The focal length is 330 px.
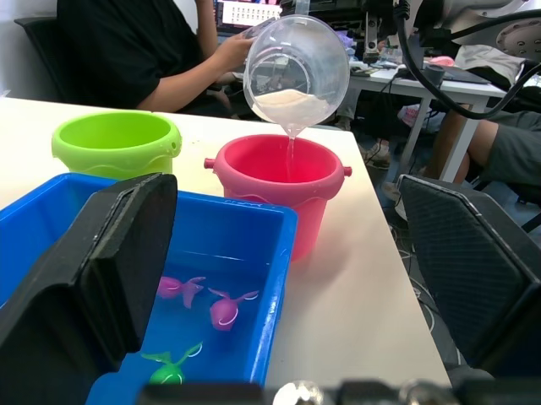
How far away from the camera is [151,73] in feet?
2.93

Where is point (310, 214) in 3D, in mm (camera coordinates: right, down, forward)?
(35, 13, 283)

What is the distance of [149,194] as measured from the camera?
2.92 inches

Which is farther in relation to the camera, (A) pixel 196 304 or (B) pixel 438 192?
(A) pixel 196 304

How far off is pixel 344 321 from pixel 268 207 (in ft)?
0.36

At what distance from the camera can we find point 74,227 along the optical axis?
63 millimetres

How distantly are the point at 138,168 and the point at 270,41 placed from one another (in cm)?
15.7

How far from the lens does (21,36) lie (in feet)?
2.73

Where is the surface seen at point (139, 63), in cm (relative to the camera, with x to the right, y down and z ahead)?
(-34.0, -35.8, 87.0)

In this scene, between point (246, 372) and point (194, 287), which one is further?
point (194, 287)

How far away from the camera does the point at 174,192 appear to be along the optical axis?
98 millimetres

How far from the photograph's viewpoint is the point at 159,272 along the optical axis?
8.4cm

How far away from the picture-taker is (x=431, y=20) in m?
0.30

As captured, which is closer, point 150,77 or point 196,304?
point 196,304

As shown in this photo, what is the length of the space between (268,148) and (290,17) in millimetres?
120

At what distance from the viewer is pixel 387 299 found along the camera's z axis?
287 millimetres

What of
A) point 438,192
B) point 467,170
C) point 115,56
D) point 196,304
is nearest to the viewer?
point 438,192

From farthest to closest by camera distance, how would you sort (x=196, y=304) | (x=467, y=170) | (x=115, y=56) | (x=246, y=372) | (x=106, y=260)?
(x=467, y=170), (x=115, y=56), (x=196, y=304), (x=246, y=372), (x=106, y=260)

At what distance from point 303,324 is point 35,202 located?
21.3cm

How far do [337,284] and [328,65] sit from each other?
191 millimetres

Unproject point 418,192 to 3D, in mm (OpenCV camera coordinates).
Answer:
(40, -2, 89)

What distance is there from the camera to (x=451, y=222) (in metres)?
0.07

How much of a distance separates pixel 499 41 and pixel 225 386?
383 millimetres
